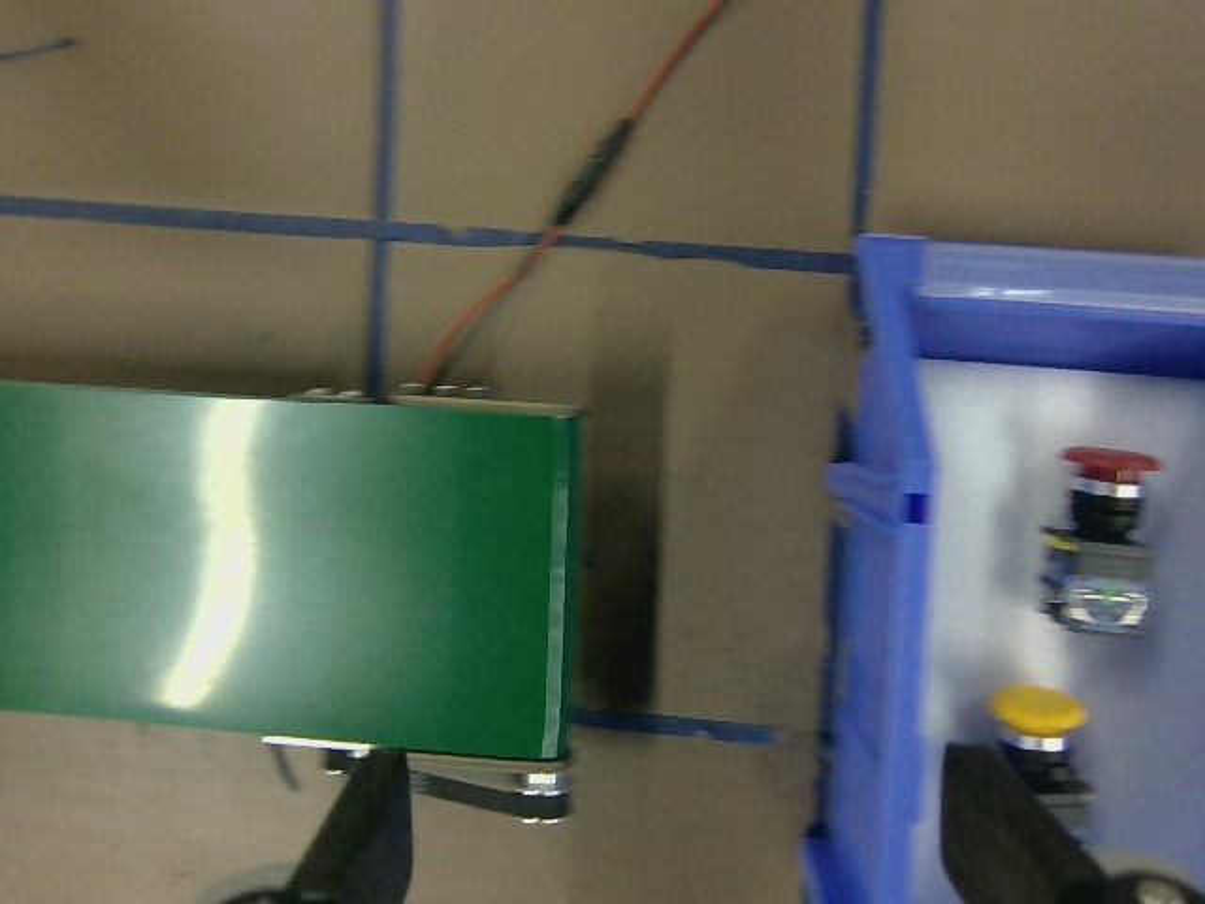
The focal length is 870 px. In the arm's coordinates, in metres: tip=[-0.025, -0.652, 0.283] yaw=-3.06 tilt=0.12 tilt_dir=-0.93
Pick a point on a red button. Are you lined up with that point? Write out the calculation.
Red button: at (1106, 462)
Where the gripper would land: (668, 571)
Offset right in the image: about 0.193 m
Offset up in the image: about 0.052 m
Image right, in the arm's axes = (cos(yaw), sin(yaw)) = (cos(-3.06), sin(-3.06)) = (-0.997, -0.082)
Image up, in the arm's axes = (-sin(yaw), cos(yaw)) = (0.082, -0.997)
Move = offset right * image right + offset up * image up = 0.193 * (-0.997, -0.082) + 0.052 * (0.082, -0.997) = (-0.188, -0.068) m
Goal = tip + move = (-0.025, -0.652) + (-0.188, -0.068) = (-0.213, -0.720) m
Distance to move = sqrt((-0.188)^2 + (-0.068)^2) = 0.200 m
Lined up (within 0.02 m)? 0.200 >= 0.02, so no
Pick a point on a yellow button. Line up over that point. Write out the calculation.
Yellow button: at (1038, 709)
Where the gripper would land: (668, 571)
Offset right in the image: about 0.163 m
Offset up in the image: about -0.056 m
Image right, in the arm's axes = (cos(yaw), sin(yaw)) = (cos(-3.06), sin(-3.06)) = (-0.997, -0.082)
Image up, in the arm's axes = (-sin(yaw), cos(yaw)) = (0.082, -0.997)
Move = offset right * image right + offset up * image up = 0.163 * (-0.997, -0.082) + (-0.056) * (0.082, -0.997) = (-0.167, 0.042) m
Goal = tip + move = (-0.025, -0.652) + (-0.167, 0.042) = (-0.192, -0.610) m
Distance to move = sqrt((-0.167)^2 + 0.042^2) = 0.172 m
Lined up before moving (within 0.02 m)? 0.172 >= 0.02, so no
